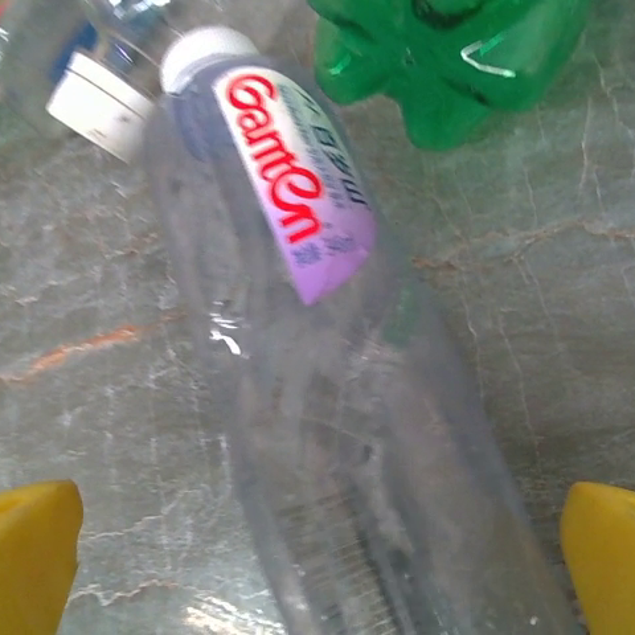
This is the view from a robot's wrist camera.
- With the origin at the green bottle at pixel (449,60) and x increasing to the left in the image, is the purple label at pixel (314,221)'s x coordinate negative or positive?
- Positive.
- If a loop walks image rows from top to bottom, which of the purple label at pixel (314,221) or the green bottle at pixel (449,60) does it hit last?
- The purple label.
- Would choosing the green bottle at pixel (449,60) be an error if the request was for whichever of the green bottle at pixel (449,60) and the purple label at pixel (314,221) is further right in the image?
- No.
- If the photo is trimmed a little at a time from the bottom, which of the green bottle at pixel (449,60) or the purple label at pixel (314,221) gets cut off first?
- The purple label.
